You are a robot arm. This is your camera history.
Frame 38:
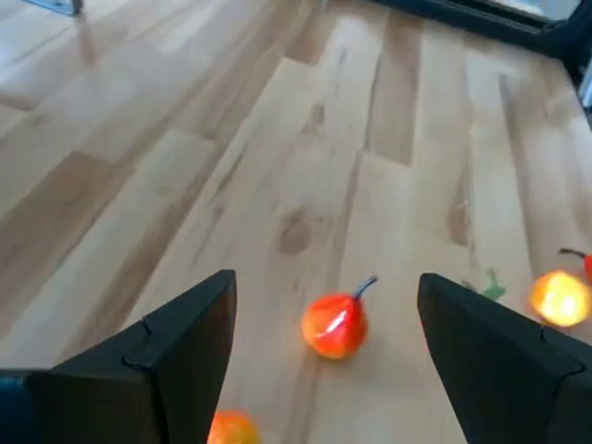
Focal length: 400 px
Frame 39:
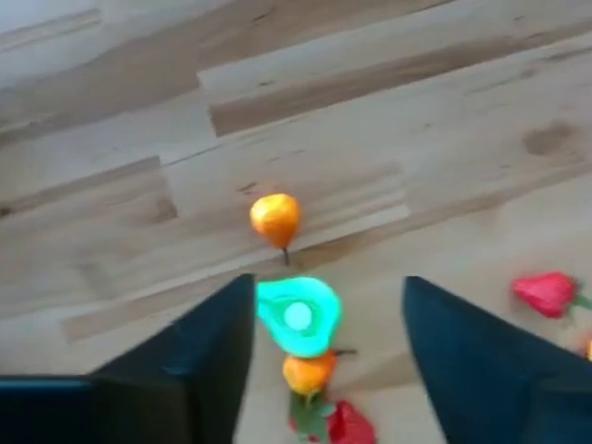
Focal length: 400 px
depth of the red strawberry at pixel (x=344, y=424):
10.5 inches
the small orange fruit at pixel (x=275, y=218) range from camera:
9.6 inches
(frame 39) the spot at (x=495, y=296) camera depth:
11.3 inches
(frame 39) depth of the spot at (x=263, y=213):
9.6 inches
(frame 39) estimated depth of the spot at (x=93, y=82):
9.9 inches
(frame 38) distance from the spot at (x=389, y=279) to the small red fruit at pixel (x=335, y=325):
2.5 inches
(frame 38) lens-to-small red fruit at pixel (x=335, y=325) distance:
7.3 inches
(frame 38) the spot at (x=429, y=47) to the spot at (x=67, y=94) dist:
14.8 inches
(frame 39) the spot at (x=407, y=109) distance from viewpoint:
10.7 inches
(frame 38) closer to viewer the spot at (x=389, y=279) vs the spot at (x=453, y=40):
the spot at (x=389, y=279)
